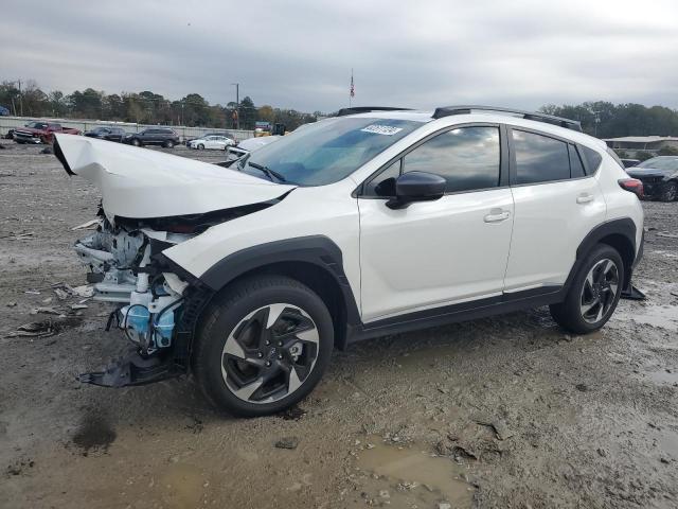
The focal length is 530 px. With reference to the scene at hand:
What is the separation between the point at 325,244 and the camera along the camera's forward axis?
3.05 metres

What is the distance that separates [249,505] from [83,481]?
0.81 meters

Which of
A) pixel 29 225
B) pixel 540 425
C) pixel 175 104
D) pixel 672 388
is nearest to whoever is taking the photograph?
pixel 540 425

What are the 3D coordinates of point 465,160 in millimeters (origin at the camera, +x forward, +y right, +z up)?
(3715, 880, 651)

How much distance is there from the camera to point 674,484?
2723 millimetres

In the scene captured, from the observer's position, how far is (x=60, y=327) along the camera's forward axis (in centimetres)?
428

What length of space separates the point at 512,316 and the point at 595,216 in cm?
129

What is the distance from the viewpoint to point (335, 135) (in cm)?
398

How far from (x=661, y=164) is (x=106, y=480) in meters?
18.6

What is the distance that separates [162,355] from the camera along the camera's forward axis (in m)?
2.94

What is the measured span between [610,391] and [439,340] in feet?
4.28

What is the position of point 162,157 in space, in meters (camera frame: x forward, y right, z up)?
(3.46, -1.14, 0.63)

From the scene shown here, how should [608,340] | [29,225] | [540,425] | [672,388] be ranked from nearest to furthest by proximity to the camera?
[540,425], [672,388], [608,340], [29,225]

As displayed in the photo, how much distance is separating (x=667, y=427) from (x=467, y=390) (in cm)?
120

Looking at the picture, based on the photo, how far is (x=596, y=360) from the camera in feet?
13.8

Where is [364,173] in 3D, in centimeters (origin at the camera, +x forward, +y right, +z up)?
(328, 16, 50)

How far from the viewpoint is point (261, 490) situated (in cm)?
253

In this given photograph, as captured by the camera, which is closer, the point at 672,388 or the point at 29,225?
the point at 672,388

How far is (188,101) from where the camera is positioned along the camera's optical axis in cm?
7912

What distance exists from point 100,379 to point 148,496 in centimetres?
74

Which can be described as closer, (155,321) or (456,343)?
(155,321)

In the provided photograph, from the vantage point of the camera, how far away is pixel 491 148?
3.86 m

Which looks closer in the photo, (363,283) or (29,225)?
(363,283)
